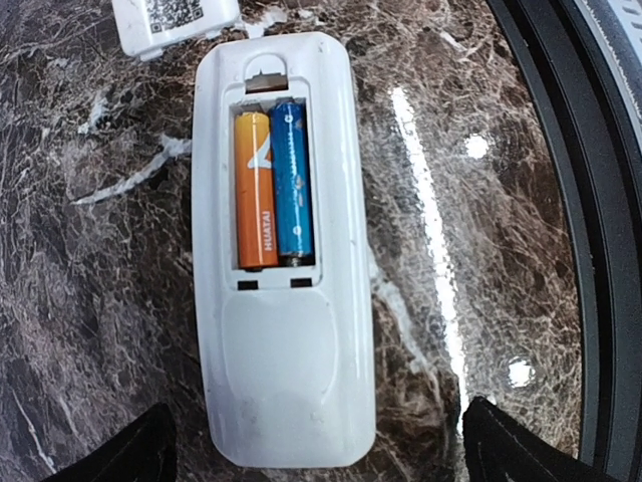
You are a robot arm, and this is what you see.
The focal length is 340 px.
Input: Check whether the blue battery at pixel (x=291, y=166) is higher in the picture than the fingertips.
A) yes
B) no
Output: A
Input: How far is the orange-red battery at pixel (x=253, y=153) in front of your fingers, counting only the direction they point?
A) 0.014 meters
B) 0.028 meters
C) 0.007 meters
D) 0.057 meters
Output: B
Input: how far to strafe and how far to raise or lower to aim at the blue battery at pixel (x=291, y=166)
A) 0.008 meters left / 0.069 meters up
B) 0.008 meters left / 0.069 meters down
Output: A
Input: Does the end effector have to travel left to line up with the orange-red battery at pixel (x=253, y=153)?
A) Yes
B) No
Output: A
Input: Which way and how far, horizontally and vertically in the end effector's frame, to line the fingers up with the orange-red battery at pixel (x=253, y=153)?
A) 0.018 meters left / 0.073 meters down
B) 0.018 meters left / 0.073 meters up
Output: B
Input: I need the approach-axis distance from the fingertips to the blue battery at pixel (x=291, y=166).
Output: 0.026 meters
